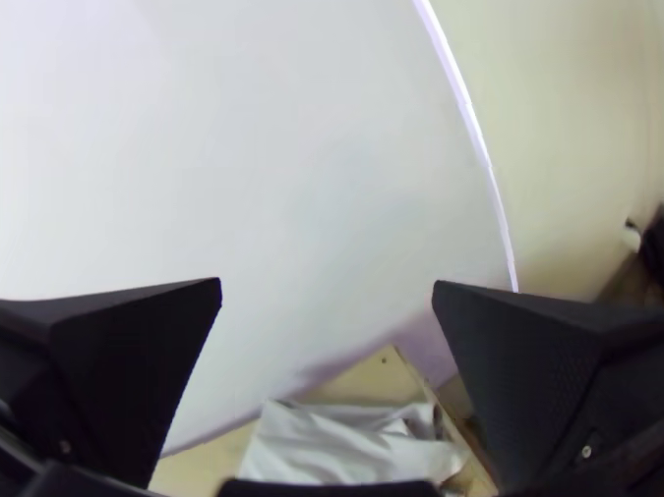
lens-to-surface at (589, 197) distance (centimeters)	58.9
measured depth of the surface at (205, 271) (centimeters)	38.8
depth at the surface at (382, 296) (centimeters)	49.8
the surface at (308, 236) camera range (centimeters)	41.0
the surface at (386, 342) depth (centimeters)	55.0
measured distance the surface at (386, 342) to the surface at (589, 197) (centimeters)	54.9
